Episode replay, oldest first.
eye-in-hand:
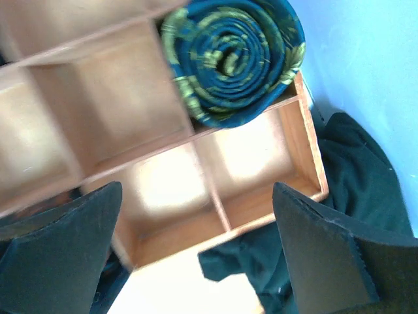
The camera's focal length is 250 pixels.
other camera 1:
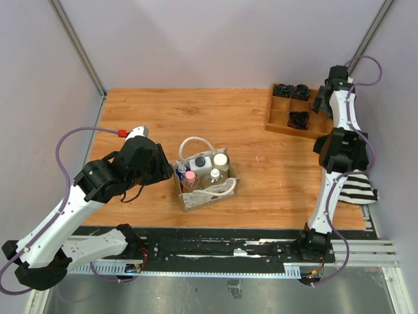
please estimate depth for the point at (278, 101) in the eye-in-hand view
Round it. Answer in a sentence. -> The point at (278, 101) in the eye-in-hand view appears at a camera distance of 7 in.
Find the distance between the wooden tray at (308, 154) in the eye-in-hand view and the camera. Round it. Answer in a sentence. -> Measured from the camera, the wooden tray at (308, 154) in the eye-in-hand view is 8 in away.
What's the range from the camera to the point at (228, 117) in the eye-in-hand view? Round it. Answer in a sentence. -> Along the camera's viewing axis, the point at (228, 117) in the eye-in-hand view is 7 in out.
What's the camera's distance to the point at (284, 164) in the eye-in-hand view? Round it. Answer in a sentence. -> The depth of the point at (284, 164) in the eye-in-hand view is 9 in.
